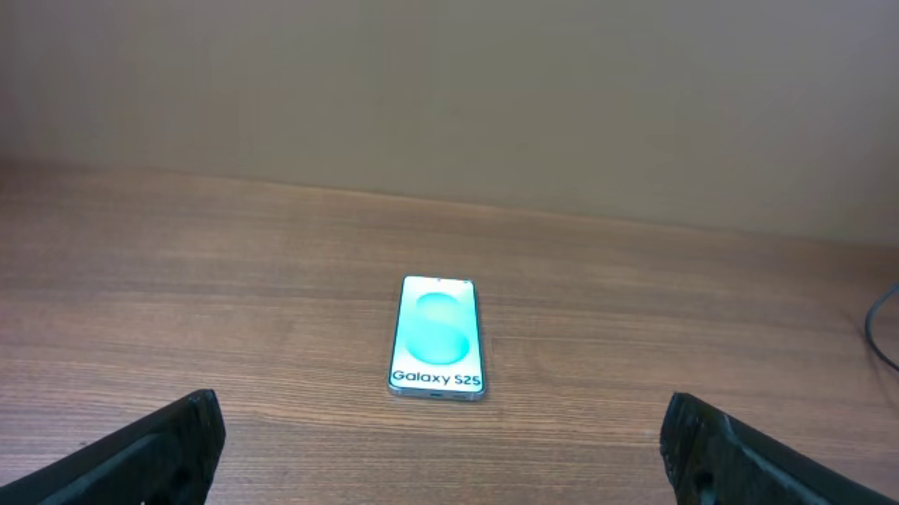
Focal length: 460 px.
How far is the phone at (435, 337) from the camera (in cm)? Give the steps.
True size ≈ 6.8 cm
Edge pixels: (395, 334), (481, 341)
Size in the image = √((481 - 395)² + (341 - 334)²) = 86 px
Depth = focal length · true size / size in the image = 460 · 6.8 / 86 = 36.4 cm
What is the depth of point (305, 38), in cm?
51.5
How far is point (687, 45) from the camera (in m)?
0.538
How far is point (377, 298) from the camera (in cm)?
41.0
